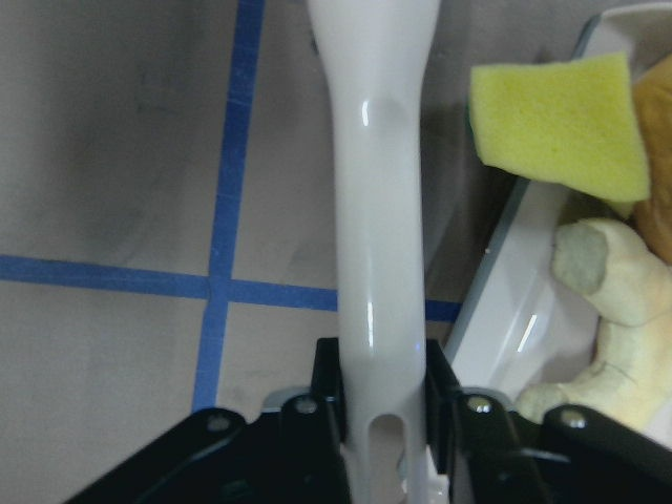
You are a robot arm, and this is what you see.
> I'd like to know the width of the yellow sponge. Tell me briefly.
In reality, the yellow sponge is 5.4 cm wide.
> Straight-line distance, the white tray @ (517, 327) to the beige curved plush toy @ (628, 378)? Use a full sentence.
The distance from the white tray @ (517, 327) to the beige curved plush toy @ (628, 378) is 4.9 cm.
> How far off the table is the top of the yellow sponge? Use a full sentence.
Measured up from the table, the highest point of the yellow sponge is at 5.8 cm.
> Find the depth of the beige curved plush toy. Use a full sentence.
Measured from the camera, the beige curved plush toy is 20.8 cm away.
